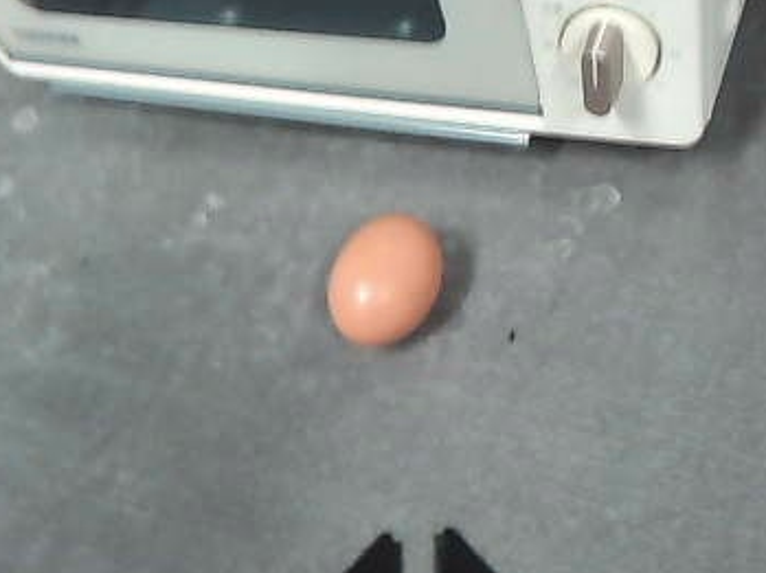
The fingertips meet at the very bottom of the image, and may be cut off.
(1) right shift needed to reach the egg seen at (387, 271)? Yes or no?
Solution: no
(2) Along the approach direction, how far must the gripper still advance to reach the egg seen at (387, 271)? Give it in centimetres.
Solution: 26.3 cm
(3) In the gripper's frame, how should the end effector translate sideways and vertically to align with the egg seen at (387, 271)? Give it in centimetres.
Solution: 1.0 cm left; 4.8 cm down
